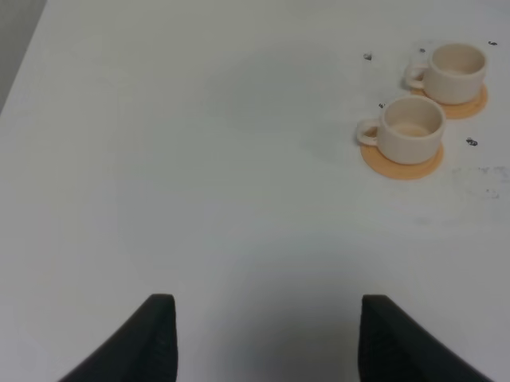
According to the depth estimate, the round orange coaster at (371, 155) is 41.7 cm from the camera.
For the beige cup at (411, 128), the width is 5.4 cm.
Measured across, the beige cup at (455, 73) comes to 6.7 cm.
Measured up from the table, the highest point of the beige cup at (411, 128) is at 4.2 cm.
